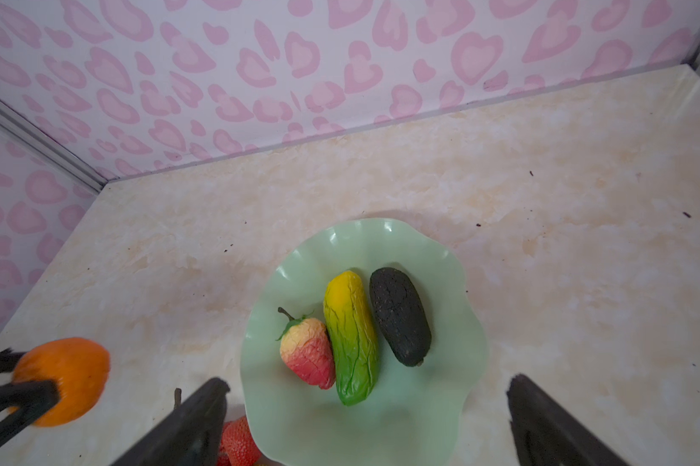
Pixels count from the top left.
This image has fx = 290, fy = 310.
best vertical move in the frame to get closer to the pale mint-green wavy-rimmed bowl located at x=394, y=435: down
Looking at the image, the yellow-green mango-like fruit located at x=348, y=319 is positioned relative to the pale mint-green wavy-rimmed bowl located at x=394, y=435 in this vertical direction: up.
On the horizontal axis of the image, the yellow-green mango-like fruit located at x=348, y=319 is positioned relative to the gripper on the left.
In the image, the sideways direction toward the pale mint-green wavy-rimmed bowl located at x=394, y=435 for the gripper is right.
